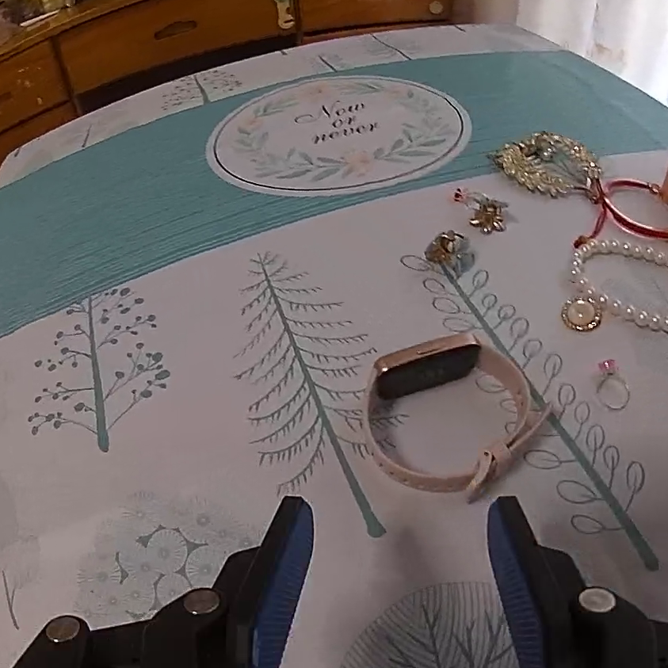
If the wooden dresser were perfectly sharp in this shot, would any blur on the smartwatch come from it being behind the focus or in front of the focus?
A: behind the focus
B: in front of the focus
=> B
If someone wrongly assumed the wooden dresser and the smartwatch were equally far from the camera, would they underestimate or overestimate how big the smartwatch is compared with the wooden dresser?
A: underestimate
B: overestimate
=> B
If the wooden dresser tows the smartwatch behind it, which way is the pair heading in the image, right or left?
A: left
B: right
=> A
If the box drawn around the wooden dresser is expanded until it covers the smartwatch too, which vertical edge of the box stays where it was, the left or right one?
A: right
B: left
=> B
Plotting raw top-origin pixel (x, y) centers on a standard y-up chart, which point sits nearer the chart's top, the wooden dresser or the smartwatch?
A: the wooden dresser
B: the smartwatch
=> B
